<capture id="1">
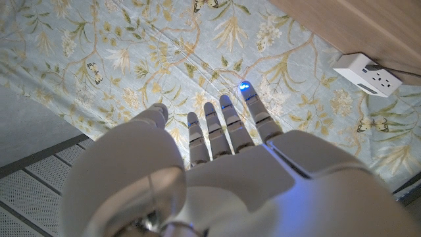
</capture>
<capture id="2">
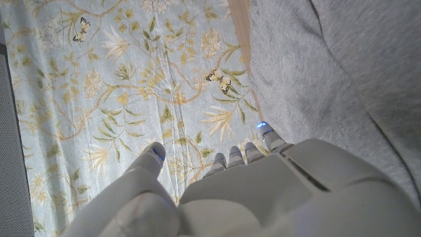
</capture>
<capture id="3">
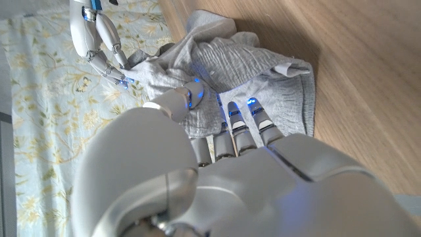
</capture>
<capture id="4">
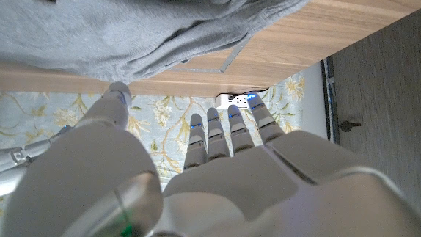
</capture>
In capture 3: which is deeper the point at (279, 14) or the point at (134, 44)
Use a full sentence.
Given the point at (279, 14) and the point at (134, 44), the farther one from the lens is the point at (134, 44).
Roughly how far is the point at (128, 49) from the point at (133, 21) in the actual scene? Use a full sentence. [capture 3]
The point at (128, 49) and the point at (133, 21) are 8.2 in apart.
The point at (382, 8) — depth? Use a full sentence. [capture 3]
The range from the camera to the point at (382, 8) is 4.8 in.
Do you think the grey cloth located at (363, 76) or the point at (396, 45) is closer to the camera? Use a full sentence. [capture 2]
Comparing how far the grey cloth located at (363, 76) and the point at (396, 45) are from the camera, the nearer is the point at (396, 45).
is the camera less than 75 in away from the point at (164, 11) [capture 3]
Yes.
